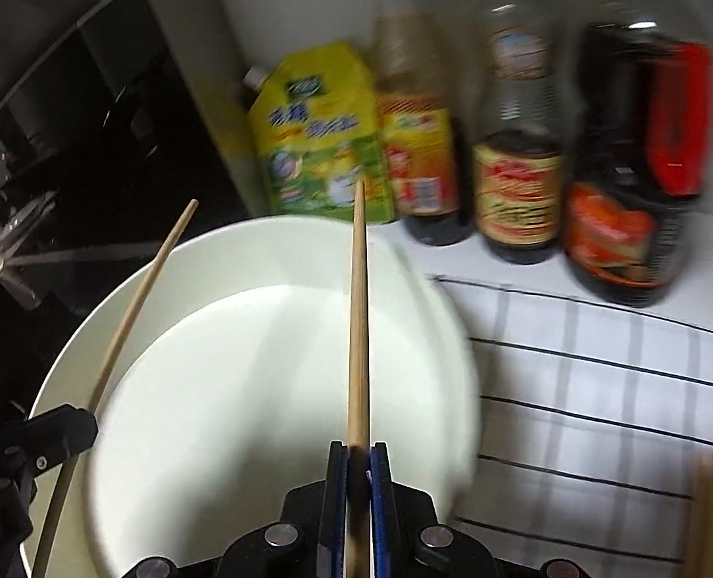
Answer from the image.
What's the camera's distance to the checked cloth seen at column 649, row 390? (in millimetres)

about 200 millimetres

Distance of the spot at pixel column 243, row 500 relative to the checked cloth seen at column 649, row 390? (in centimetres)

about 25.6 centimetres

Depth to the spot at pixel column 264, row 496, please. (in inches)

about 7.6 inches

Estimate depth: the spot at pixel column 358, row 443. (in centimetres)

about 12.0 centimetres

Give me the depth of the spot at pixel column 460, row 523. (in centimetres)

about 18.2 centimetres

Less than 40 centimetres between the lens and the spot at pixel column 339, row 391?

yes

